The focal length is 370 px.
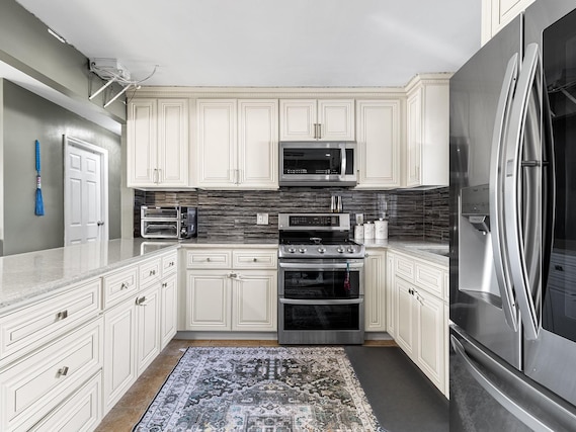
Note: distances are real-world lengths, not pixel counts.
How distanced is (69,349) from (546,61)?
180 cm

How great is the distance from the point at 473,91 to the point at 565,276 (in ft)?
2.06

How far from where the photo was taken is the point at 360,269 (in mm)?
3172

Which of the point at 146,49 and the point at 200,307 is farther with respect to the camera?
the point at 200,307

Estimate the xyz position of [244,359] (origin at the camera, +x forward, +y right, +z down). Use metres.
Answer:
(2.83, -0.34, 1.12)

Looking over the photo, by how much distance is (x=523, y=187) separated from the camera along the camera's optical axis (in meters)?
0.86

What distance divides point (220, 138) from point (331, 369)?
2232 mm

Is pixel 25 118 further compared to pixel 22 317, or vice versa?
pixel 25 118

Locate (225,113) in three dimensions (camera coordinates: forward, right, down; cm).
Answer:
(345, -60, -97)

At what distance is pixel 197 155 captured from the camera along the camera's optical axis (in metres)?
3.45

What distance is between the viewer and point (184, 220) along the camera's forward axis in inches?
136

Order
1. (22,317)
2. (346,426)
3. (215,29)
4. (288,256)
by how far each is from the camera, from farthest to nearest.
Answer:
(288,256) > (215,29) > (346,426) > (22,317)

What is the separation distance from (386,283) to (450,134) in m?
2.13

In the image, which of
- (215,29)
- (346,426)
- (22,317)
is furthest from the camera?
(215,29)

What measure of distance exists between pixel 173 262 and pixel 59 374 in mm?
1600

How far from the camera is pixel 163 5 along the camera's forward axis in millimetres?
2083

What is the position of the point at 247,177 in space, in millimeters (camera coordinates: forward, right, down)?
(3461, -387, -365)

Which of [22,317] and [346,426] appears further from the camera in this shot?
[346,426]

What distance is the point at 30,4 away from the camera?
2.04 m

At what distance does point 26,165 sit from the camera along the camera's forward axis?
130 inches

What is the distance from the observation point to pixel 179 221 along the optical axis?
3371mm

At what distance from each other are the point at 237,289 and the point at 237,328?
1.13 ft

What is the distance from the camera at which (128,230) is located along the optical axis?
3.53 m
